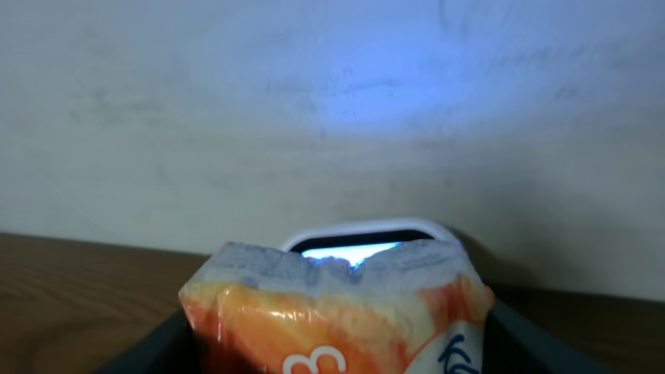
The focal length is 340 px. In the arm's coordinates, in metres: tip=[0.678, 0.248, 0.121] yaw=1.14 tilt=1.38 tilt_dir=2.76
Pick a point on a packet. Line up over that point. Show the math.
Packet: at (294, 315)
Where the gripper would land: (328, 309)
Error right in the image ~ 0.002 m
Error up in the image ~ -0.020 m
Image right, in the arm's axes = (cos(yaw), sin(yaw)) = (cos(1.14), sin(1.14)) = (0.418, 0.909)
Image up, in the arm's axes = (-sin(yaw), cos(yaw)) = (-0.909, 0.418)
Move = error right * image right + error up * image up = 0.002 * (0.418, 0.909) + (-0.020) * (-0.909, 0.418) = (0.019, -0.007) m
New position = tip + move = (0.678, 0.248) + (0.019, -0.007) = (0.697, 0.241) m
Length of the move = sqrt(0.019**2 + (-0.007)**2) = 0.02025 m
Lined up before the move (within 0.02 m)? 0.02025 >= 0.02, so no
